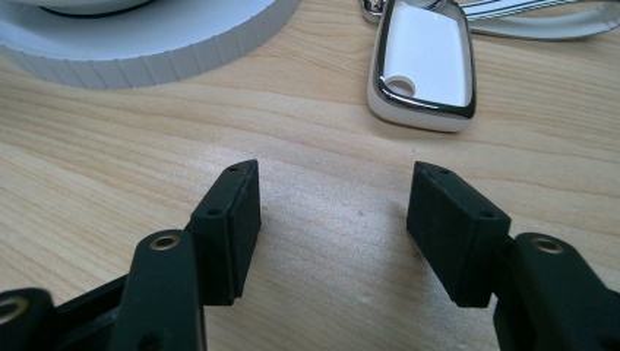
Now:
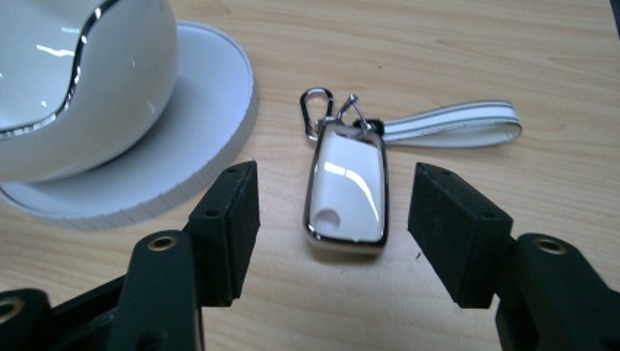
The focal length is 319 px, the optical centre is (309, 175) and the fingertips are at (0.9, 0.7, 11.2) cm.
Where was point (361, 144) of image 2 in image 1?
[438, 15]
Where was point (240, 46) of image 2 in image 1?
out of view
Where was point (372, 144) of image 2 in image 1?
[450, 16]
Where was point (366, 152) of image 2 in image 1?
[444, 23]
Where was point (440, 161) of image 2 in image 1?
[523, 52]
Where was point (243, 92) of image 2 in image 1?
out of view
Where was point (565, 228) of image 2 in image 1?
out of view
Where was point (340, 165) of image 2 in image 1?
[414, 34]
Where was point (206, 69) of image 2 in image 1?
out of view
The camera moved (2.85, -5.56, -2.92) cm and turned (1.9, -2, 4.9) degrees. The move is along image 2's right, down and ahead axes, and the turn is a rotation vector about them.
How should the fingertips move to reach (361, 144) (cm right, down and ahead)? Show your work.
Same point in image 1: (438, 15)
Lens distortion: small
Without the rotation = (438, 15) rotated by (-1.9, 2, -4.9) degrees = (435, 15)
Disparity in y = 15 - 144 = -129 px
Pixels from centre = 15 - 175 = -160 px
Depth = (focal length × move down - pixels from centre × move ahead) / disparity = (319 × (-5.56) - (-160) × (-2.92)) / (-129) = (-1773.64 - 467.2) / (-129) = -2240.84 / (-129) = 17.4 cm
Right of the camera = (x - centre x) × depth / focal length = (361 - 309) × 17.4 / 319 = 2.8 cm
Down from the camera = (y - centre y) × depth / focal length = (144 - 175) × 17.4 / 319 = -1.7 cm
From the fingertips = (right, down, depth) - fingertips = (2.8, -1.7, 17.4) - (0.9, 0.7, 11.2) = (1.9, -2.4, 6.2) cm
Between the fingers? no
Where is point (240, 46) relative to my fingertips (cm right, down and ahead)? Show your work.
Same point in image 1: out of view, so can't triangulate
Depth ≈ 22.4 cm
Right of the camera = (x - centre x) × depth / focal length = (240 - 309) × 22.4 / 319 = -4.8 cm
Down from the camera = (y - centre y) × depth / focal length = (46 - 175) × 22.4 / 319 = -9.1 cm
From the fingertips = (right, down, depth) - fingertips = (-4.8, -9.1, 22.4) - (0.9, 0.7, 11.2) = (-5.7, -9.8, 11.2) cm
Between the fingers? no
